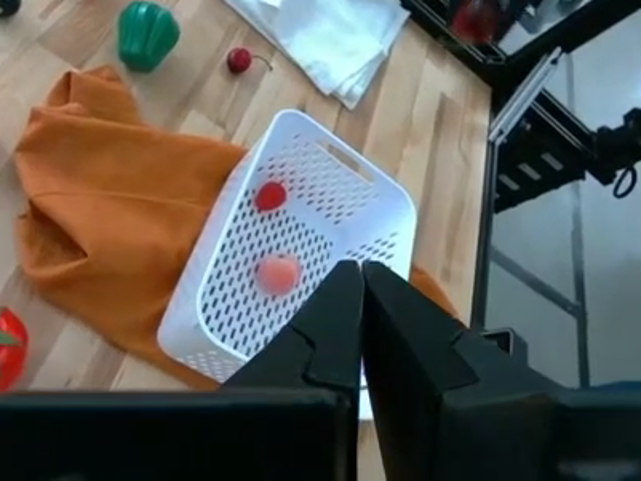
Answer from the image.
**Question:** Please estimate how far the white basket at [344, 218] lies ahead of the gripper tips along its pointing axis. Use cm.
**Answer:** Approximately 34.6 cm

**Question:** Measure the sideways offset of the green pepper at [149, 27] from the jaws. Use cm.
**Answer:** Left: 15.0 cm

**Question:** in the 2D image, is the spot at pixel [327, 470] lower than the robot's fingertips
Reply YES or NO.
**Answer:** YES

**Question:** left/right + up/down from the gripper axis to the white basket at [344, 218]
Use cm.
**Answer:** Right: 1.0 cm, then down: 12.5 cm

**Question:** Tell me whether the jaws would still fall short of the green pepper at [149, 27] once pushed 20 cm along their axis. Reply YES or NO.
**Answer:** YES

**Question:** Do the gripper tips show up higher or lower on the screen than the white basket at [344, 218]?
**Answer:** Lower

